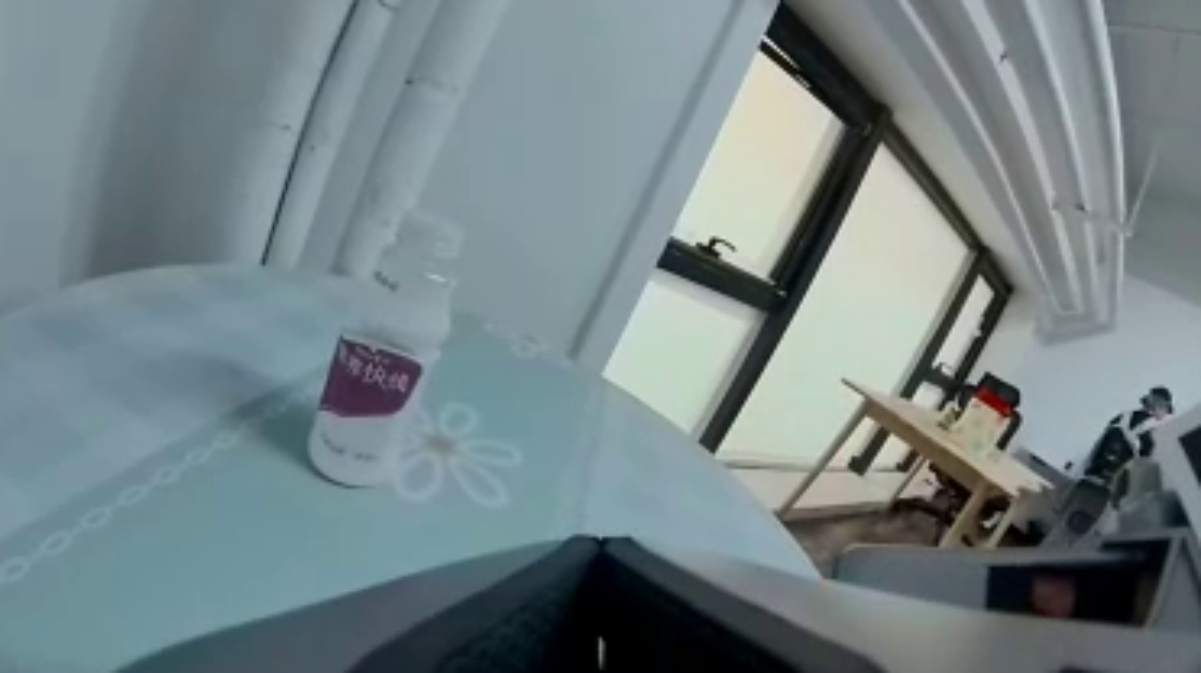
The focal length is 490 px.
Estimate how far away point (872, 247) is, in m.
2.066
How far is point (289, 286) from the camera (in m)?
0.546
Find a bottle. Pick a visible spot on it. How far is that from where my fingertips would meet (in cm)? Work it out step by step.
Where the fingertips would meet: at (616, 530), depth ≈ 11.0 cm
Bottle: at (386, 357), depth ≈ 28.6 cm
Forward = object depth − fingertip depth = 28.6 − 11.0 = 17.6 cm
Right of the fingertips ≈ -12.8 cm
Down from the fingertips ≈ -2.2 cm
Straight-line distance = √(forward² + right² + down²) = √(17.6² + (-12.8)² + (-2.2)²) = 21.9 cm
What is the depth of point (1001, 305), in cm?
314.9
